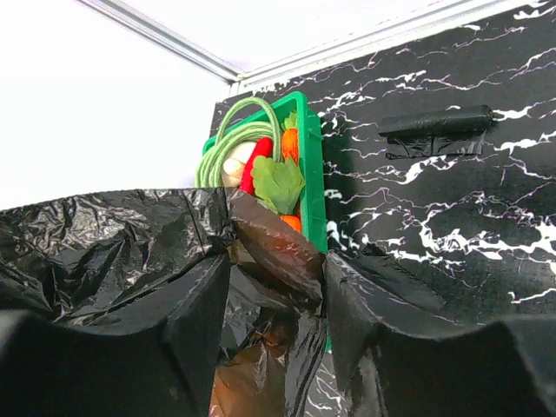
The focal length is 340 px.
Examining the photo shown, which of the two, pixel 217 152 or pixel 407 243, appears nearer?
pixel 407 243

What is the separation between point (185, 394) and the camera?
81mm

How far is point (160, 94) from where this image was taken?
26.40 inches

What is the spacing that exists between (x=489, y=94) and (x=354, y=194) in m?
0.192

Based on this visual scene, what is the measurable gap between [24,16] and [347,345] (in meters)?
0.675

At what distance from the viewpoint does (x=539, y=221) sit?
318 millimetres

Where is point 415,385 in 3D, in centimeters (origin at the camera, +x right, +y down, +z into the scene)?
(2.2, 2.9, 5.5)

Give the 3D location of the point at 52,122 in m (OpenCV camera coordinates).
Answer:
(-0.368, -0.146, 0.544)

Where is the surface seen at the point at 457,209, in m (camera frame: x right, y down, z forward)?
(0.196, -0.002, 0.370)

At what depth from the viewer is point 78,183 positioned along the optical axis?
57.5cm

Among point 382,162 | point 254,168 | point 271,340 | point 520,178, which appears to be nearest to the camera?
point 271,340

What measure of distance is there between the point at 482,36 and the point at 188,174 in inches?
22.02

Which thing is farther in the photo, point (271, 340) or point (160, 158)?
point (160, 158)

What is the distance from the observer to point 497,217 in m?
0.343

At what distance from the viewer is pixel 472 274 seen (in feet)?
1.148

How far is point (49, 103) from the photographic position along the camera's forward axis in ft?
1.772

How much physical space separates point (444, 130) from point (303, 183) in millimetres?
176

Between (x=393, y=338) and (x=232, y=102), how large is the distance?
0.705 m

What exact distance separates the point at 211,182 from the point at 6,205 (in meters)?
0.309

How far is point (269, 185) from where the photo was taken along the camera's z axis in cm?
47.1

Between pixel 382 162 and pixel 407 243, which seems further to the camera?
pixel 382 162

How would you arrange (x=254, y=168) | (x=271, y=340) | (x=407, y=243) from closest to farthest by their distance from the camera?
(x=271, y=340), (x=407, y=243), (x=254, y=168)

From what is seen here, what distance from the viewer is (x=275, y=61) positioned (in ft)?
2.131
